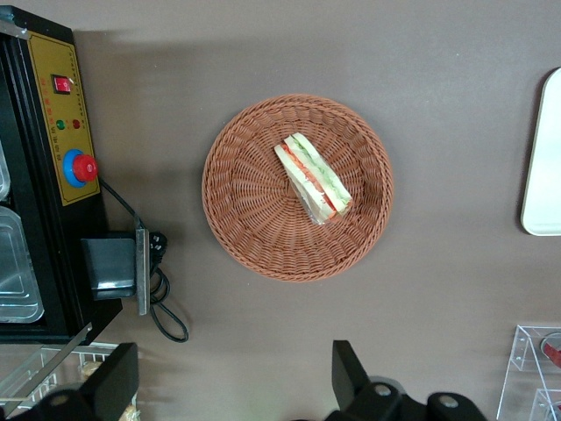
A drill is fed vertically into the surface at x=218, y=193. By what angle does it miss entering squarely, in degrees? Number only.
57
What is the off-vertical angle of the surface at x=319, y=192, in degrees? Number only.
53
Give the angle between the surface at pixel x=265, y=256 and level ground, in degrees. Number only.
48
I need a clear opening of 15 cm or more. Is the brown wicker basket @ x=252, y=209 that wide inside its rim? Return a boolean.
true
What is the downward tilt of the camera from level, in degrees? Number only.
75
